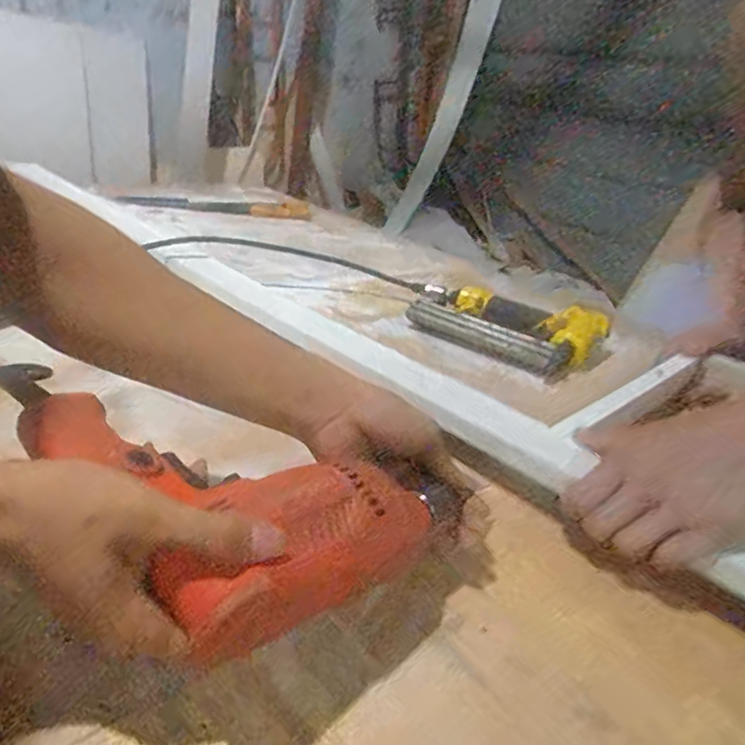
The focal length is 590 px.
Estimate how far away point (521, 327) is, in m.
0.779
